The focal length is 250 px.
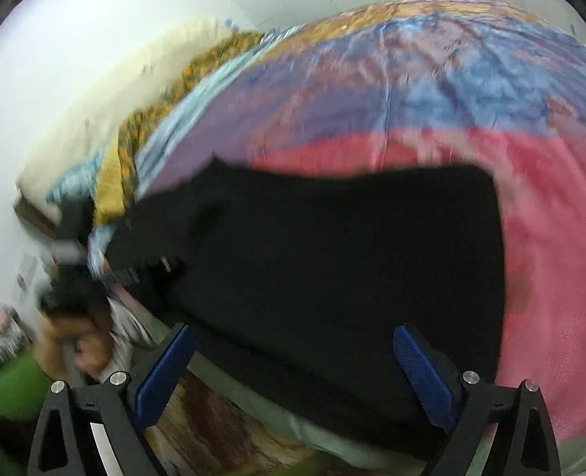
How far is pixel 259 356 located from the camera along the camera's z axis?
0.148 meters

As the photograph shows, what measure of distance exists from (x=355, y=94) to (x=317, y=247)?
0.271 m

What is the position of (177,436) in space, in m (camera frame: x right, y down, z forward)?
(-0.435, 0.731, 0.629)

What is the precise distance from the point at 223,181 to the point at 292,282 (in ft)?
0.635

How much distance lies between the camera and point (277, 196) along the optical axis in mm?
235

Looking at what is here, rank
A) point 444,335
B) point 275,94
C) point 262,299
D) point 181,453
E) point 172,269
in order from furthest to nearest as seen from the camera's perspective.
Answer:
point 181,453, point 275,94, point 172,269, point 262,299, point 444,335

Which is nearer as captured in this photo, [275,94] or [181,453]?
[275,94]

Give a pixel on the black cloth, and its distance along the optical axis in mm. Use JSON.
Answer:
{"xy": [328, 259], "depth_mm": 164}

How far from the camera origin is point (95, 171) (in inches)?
27.93

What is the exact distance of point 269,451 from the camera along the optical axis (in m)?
0.485

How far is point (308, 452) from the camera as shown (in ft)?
1.476

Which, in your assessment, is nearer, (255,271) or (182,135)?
(255,271)

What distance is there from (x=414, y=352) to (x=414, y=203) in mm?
106

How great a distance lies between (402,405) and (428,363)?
0.038 meters

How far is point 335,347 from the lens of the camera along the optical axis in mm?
126

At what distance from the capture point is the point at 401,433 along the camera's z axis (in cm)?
8.2

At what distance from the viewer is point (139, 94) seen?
0.920 m

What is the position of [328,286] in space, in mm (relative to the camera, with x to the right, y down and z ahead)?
(22, 30, 152)
